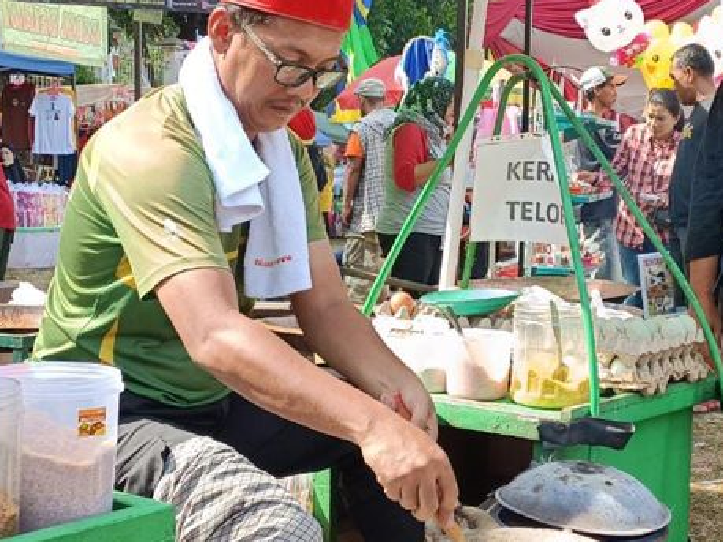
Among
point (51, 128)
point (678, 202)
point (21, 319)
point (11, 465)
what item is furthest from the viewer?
point (51, 128)

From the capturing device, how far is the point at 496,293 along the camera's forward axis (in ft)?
10.5

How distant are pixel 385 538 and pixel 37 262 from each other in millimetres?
11599

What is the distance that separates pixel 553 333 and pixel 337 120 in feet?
52.4

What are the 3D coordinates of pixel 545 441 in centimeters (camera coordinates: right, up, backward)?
(40, -37, -238)

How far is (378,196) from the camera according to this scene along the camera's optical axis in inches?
276

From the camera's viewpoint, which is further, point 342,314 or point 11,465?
point 342,314

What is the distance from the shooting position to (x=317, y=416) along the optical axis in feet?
5.79

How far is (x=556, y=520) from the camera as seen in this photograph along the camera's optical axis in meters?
2.05

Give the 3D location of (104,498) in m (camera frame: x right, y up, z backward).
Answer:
(-0.33, -0.30, -1.49)

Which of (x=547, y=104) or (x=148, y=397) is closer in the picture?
(x=148, y=397)

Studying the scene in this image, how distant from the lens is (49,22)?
10.7 m

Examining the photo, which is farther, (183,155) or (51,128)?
(51,128)

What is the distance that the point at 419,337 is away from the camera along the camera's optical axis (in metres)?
2.81

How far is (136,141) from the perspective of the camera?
82.6 inches

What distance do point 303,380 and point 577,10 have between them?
12881 millimetres

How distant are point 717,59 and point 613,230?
4.48m

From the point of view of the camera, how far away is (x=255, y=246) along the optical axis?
7.60 feet

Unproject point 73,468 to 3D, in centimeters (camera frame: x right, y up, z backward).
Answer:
(-37, -25, -146)

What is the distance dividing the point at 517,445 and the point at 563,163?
1.00 metres

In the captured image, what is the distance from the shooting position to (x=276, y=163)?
7.57 feet

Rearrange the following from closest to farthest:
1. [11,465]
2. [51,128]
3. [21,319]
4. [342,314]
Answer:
[11,465] < [342,314] < [21,319] < [51,128]

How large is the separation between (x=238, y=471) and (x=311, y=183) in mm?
811
